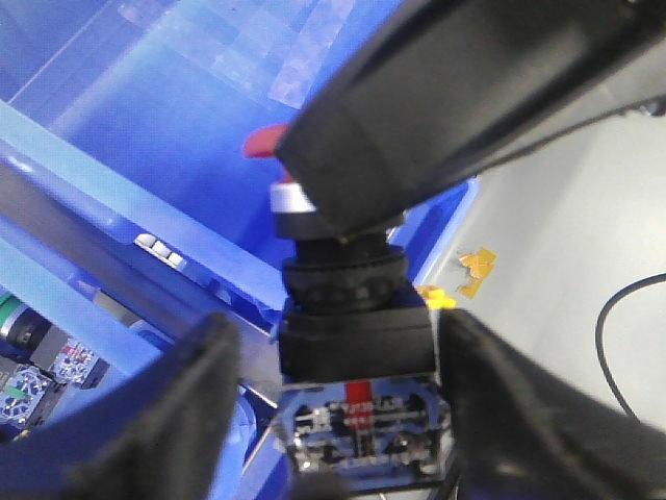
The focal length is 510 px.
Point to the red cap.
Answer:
(262,141)

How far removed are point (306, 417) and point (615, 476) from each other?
6.9 cm

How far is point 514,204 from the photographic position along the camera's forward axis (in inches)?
50.12

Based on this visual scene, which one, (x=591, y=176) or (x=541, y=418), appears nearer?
(x=541, y=418)

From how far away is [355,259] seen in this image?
112mm

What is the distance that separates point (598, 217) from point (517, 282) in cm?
26.7

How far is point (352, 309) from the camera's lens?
11.3 centimetres

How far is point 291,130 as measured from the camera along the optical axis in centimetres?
9.9

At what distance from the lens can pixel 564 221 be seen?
1.25m

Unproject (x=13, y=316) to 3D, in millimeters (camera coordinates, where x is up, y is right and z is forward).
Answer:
(-56, -206, 332)

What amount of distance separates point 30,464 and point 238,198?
348mm

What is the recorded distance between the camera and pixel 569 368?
1.13 m

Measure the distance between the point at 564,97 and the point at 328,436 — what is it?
3.41 inches

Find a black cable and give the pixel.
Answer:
(599,333)

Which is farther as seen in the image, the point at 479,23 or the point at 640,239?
the point at 640,239

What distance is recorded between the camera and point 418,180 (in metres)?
0.09

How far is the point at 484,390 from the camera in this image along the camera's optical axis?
9.4cm

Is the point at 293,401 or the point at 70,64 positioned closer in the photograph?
the point at 293,401

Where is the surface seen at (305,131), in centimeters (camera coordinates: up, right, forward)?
(1.8, -0.5, 9.7)
